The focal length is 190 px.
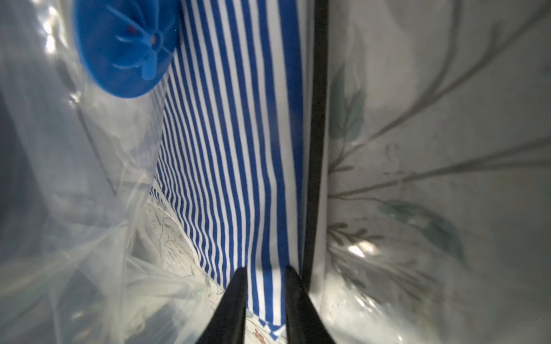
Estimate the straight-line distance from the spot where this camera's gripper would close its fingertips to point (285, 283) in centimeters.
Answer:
1.3

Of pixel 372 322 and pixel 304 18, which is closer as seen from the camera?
pixel 304 18

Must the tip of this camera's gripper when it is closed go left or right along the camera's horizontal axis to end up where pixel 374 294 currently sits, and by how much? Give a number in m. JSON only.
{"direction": "right", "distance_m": 0.043}

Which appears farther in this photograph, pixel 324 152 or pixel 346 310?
pixel 346 310

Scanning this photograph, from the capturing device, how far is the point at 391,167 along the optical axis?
0.061 metres

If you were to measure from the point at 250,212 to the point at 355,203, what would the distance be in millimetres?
59

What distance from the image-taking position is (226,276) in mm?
152

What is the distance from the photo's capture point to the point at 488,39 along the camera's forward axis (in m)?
0.042

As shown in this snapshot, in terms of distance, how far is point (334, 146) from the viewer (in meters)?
0.072

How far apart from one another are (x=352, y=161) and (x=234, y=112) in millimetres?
58

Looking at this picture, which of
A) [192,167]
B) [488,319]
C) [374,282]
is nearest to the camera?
[488,319]

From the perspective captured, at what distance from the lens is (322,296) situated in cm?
10.1

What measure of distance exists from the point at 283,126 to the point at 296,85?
0.051 ft

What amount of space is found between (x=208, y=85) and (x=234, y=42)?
2.7 centimetres

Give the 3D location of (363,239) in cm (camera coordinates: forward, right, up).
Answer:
(7.5, 3.8, -2.6)

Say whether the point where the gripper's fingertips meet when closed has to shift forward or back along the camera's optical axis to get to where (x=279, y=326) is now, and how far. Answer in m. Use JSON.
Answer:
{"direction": "forward", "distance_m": 0.021}

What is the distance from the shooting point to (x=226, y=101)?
0.095m

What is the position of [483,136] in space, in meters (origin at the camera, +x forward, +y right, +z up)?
(0.046, 0.052, 0.007)

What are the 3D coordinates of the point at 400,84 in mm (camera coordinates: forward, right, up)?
(53, 37, 22)

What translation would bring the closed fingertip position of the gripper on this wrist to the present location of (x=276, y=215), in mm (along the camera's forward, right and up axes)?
(1, 4, 29)

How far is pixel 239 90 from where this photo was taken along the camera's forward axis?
0.285 feet

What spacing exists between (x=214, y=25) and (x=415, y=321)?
0.134 m

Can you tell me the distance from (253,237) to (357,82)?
0.089 meters

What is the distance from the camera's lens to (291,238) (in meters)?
0.093

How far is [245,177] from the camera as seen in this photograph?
10.5 cm

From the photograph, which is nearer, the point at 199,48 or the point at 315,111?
the point at 315,111

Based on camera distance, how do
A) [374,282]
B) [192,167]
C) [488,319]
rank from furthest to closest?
[192,167] → [374,282] → [488,319]
